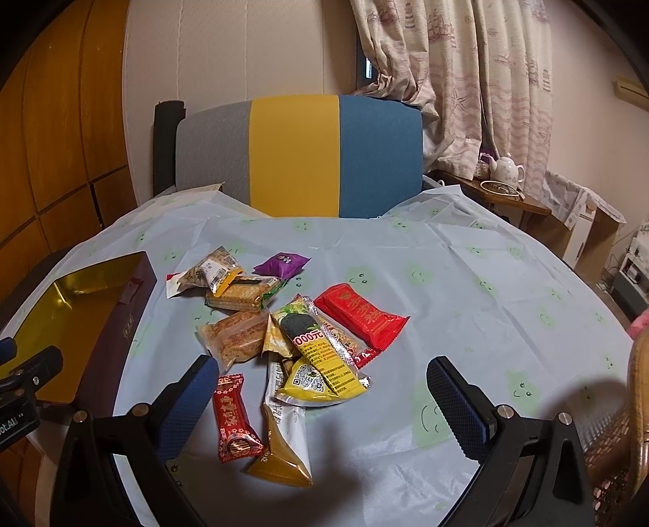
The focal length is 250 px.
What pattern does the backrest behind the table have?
wide vertical grey, yellow and blue bands

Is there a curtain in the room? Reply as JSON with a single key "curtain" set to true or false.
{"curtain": true}

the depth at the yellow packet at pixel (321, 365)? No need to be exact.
19 centimetres

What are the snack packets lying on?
They're on a table covered with a pale plastic-looking cloth.

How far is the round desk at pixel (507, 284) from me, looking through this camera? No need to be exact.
36 centimetres

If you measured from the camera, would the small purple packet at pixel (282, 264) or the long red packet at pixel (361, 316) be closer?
The long red packet

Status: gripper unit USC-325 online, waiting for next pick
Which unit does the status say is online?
The unit online is USC-325.

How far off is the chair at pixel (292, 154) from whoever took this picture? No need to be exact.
93 centimetres

